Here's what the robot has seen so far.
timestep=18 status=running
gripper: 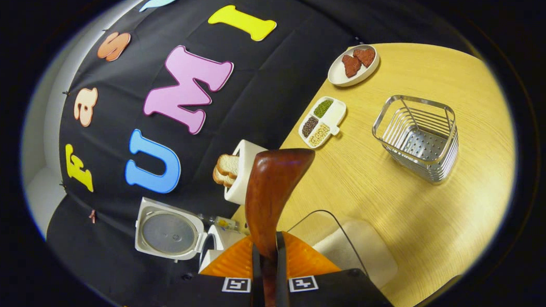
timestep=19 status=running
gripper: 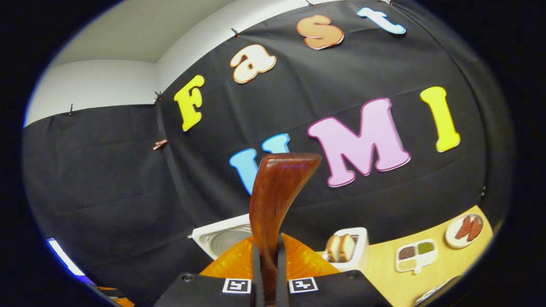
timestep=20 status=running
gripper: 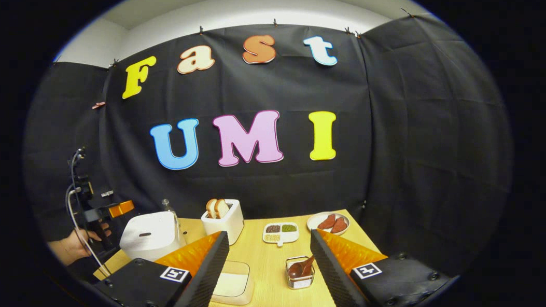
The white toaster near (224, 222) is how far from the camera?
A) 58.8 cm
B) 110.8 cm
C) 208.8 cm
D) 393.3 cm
A
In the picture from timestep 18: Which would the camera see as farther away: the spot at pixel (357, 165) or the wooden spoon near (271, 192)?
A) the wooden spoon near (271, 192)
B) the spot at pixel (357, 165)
B
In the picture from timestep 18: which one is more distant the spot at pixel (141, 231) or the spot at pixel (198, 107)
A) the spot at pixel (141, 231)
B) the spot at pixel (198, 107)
B
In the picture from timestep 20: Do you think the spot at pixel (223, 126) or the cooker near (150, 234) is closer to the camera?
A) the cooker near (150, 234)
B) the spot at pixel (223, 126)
A
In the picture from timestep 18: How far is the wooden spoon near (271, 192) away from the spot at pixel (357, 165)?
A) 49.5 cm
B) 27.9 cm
B
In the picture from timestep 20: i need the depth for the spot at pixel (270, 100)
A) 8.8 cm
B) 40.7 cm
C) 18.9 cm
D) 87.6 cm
D
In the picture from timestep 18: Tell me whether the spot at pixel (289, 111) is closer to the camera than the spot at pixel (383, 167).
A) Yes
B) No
B
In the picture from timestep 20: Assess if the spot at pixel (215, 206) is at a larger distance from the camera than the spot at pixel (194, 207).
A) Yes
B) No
B
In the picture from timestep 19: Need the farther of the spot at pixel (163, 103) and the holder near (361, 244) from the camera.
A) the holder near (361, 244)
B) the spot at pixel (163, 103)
B
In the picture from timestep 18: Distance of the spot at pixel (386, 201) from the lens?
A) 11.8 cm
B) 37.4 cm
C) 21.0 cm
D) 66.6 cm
C
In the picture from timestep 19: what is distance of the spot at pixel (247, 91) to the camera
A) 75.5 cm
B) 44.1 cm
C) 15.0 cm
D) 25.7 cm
A
